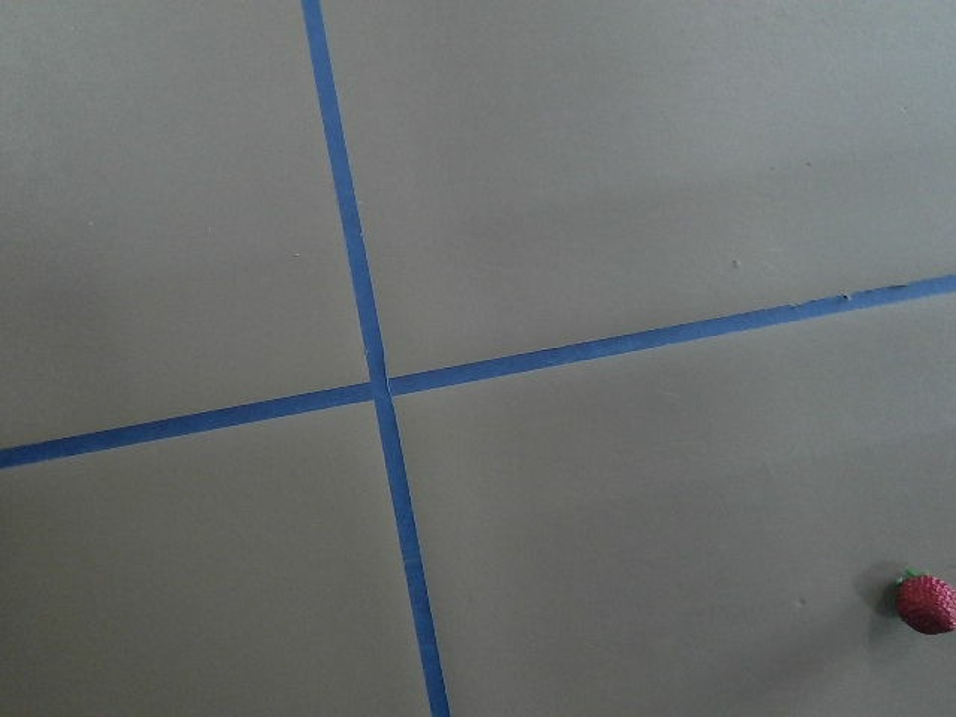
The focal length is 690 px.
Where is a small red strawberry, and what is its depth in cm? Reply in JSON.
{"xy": [923, 598], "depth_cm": 36.3}
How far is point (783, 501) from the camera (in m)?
0.384
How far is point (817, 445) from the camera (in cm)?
38.6
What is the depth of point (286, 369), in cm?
36.8
